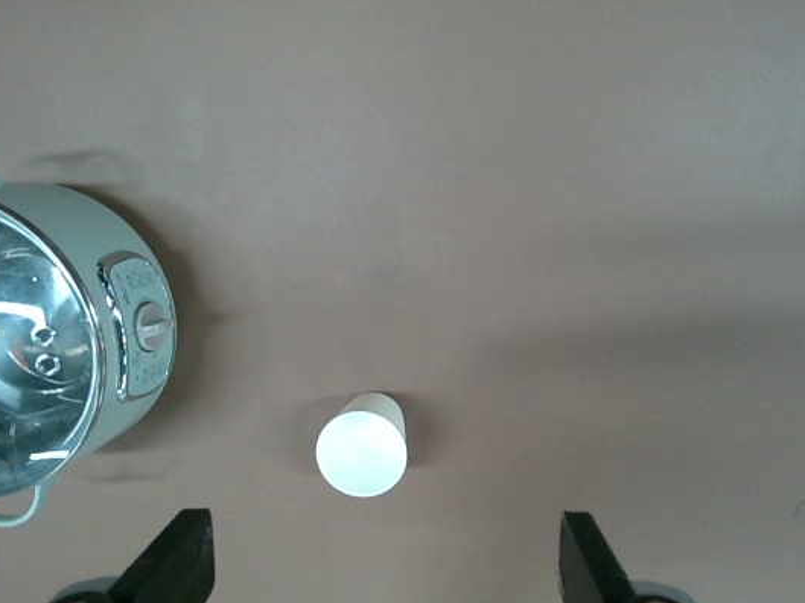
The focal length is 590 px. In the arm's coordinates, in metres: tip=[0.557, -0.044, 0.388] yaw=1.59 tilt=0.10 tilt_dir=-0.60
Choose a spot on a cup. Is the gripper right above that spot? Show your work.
Cup: pixel (362, 445)
Spot straight below the gripper: (435, 317)
Error right in the picture ≈ -0.059 m
Error up in the picture ≈ -0.095 m
Picture right, in the arm's axes = (cos(yaw), sin(yaw)) = (cos(1.59), sin(1.59)) = (-0.019, 1.000)
Picture up, in the arm's axes = (-sin(yaw), cos(yaw)) = (-1.000, -0.019)
Move = error right × picture right + error up × picture up = -0.059 × (-0.019, 1.000) + (-0.095) × (-1.000, -0.019) = (0.096, -0.057) m
Target = tip + move = (0.557, -0.044) + (0.096, -0.057) = (0.653, -0.101) m
Distance to move = √(0.096² + (-0.057)²) = 0.112 m
Lined up (within 0.02 m)? 0.112 ≥ 0.02, so no
